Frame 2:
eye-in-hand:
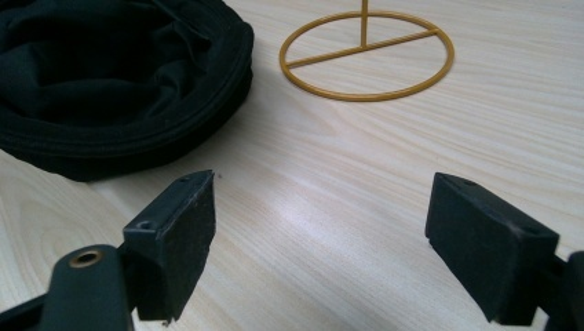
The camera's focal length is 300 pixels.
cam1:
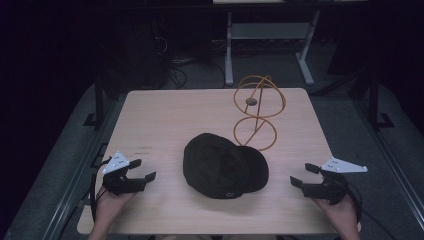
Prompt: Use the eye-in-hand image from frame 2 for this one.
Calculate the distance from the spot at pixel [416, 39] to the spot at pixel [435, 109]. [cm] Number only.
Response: 10.5

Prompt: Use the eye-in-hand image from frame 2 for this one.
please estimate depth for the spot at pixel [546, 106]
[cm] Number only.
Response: 21.0

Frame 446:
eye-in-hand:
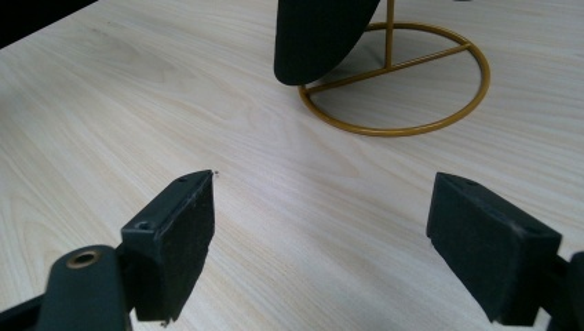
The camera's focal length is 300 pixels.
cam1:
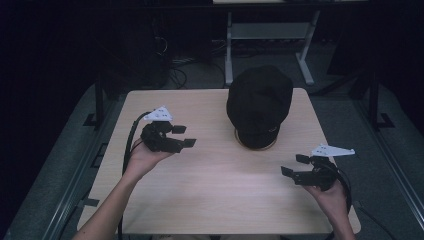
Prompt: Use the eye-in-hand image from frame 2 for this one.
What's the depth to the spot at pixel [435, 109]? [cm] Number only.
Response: 22.1

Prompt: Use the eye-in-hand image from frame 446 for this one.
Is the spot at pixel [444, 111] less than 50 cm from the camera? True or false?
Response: true

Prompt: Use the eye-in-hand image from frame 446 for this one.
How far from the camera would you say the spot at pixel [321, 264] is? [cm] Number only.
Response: 17.1

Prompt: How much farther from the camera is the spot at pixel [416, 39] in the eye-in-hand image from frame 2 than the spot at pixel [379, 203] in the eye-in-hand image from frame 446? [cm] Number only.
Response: 10.0

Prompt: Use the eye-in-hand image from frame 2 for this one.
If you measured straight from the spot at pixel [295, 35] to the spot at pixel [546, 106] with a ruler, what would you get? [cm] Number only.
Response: 22.8

